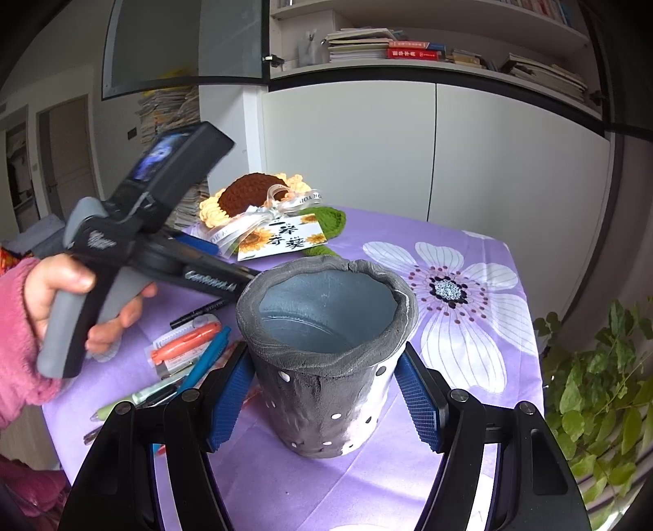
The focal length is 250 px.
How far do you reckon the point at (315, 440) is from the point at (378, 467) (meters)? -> 0.050 meters
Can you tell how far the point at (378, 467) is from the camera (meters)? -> 0.116 meters
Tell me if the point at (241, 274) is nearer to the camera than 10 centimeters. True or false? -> False
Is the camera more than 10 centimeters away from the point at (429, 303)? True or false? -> True
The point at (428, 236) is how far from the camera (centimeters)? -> 38.3 centimeters
